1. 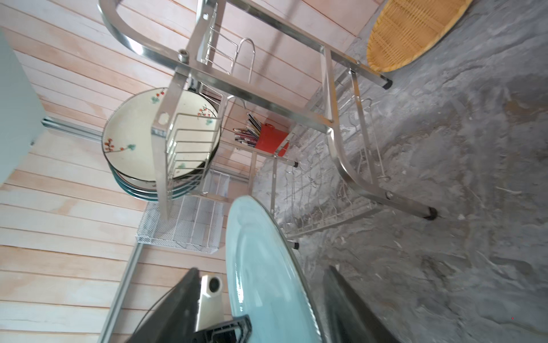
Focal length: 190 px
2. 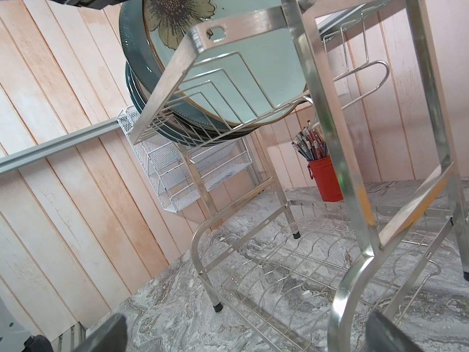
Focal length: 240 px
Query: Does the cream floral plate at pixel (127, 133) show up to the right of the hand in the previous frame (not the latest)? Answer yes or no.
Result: No
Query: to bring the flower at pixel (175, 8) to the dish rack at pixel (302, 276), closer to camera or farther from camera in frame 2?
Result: Farther
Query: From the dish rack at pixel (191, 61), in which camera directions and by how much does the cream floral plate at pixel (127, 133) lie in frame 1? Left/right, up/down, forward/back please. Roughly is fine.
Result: Left: 0.17m; down: 0.04m; forward: 0.16m
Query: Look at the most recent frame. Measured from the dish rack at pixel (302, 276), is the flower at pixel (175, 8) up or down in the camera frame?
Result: Up
